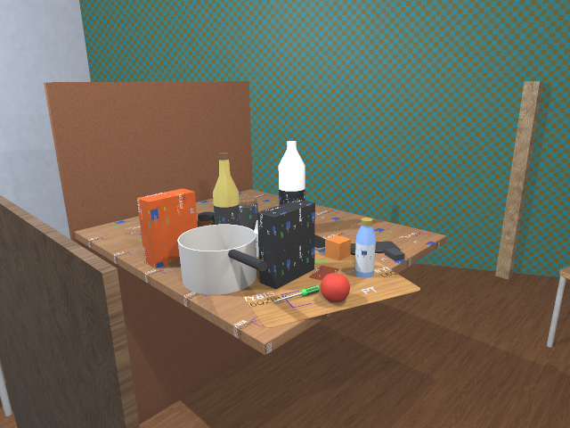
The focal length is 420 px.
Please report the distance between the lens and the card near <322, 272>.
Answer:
3.7 feet
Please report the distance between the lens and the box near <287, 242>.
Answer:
3.4 feet
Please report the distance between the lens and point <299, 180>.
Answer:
4.5 feet
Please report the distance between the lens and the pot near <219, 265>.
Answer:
3.3 feet
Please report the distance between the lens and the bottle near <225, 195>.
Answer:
4.0 feet
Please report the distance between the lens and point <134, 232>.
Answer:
4.8 feet
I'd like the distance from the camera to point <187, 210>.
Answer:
4.0 feet
